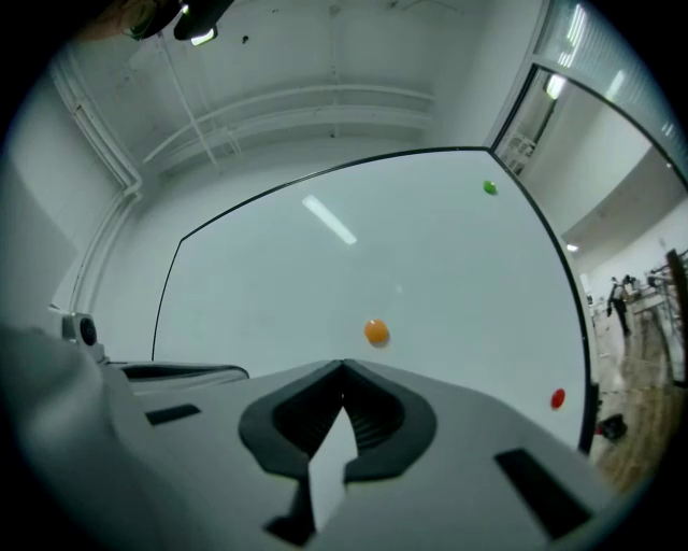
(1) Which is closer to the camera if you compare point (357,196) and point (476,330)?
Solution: point (476,330)
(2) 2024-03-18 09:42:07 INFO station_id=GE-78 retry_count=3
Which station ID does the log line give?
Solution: The station ID in the log line is GE-78.
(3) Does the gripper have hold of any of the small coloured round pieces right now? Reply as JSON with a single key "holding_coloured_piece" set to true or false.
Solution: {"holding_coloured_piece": false}
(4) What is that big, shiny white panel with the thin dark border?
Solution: It looks like a whiteboard.
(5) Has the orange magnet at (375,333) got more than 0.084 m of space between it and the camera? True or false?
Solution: True.
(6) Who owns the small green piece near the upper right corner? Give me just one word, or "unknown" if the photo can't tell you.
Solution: Unknown
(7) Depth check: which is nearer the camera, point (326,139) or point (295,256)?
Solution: point (295,256)
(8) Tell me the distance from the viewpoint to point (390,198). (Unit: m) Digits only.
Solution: 0.287
